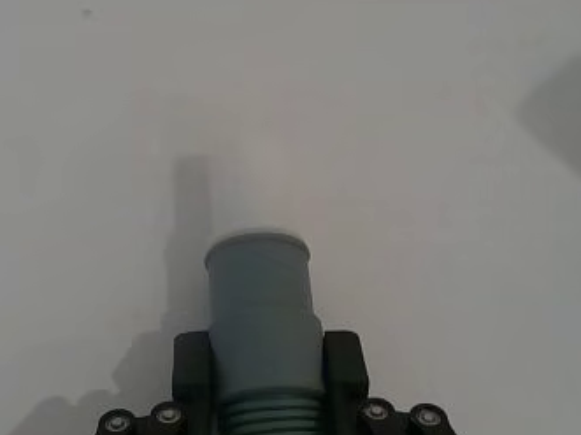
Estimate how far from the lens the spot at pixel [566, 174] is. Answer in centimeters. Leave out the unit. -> 20.4
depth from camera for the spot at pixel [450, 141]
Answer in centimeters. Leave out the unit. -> 19.6
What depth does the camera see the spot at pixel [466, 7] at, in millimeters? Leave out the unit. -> 219
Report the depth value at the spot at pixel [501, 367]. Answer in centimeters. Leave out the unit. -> 17.1
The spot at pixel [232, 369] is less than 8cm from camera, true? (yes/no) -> No.
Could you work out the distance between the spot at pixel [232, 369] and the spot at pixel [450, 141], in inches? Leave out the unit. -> 3.7
